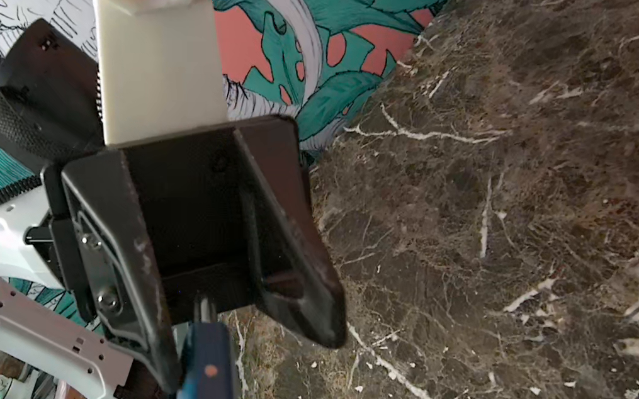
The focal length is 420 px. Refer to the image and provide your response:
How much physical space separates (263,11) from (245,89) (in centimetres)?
11.2

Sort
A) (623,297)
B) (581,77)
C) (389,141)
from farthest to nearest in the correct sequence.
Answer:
(389,141) → (581,77) → (623,297)

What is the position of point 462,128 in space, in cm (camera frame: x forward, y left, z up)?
(54.3, -14.8, 7.2)

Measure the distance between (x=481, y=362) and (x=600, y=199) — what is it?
0.146 meters

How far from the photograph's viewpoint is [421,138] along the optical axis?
0.581 meters

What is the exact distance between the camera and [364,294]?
49.0 cm

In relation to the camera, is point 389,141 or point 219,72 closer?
point 219,72

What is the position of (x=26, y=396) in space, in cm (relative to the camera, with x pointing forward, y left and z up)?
(105.9, 87.0, -55.6)

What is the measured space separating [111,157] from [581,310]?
0.338m

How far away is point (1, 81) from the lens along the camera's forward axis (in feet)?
0.573

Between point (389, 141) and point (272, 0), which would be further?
point (272, 0)

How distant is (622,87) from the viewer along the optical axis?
43.9 cm

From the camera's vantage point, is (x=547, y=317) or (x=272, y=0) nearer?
(x=547, y=317)

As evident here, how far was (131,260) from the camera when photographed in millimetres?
95

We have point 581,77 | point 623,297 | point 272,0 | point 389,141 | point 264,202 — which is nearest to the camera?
point 264,202

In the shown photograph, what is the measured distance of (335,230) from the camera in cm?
59.0

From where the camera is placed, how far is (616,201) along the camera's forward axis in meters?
0.383

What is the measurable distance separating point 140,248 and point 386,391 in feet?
1.156

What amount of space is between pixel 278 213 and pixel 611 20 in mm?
488

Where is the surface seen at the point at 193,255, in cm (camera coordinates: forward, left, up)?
(16.0, 5.0, -2.1)

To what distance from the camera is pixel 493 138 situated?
19.72 inches

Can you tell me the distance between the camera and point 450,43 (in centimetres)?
65.9

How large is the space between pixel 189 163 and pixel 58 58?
0.358ft
